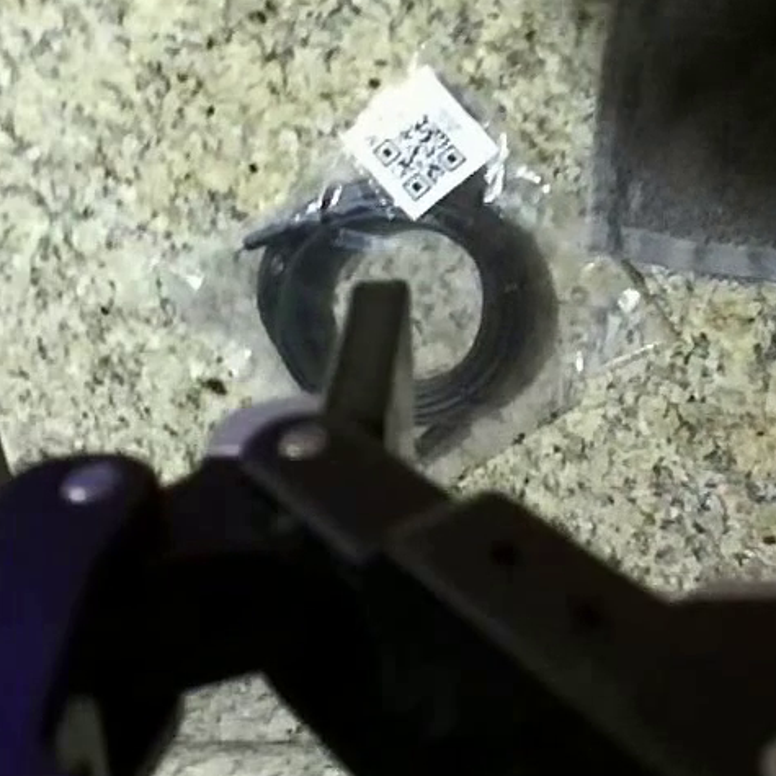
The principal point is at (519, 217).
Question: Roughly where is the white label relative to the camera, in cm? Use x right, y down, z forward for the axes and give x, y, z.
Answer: -4.5, -3.0, 53.8

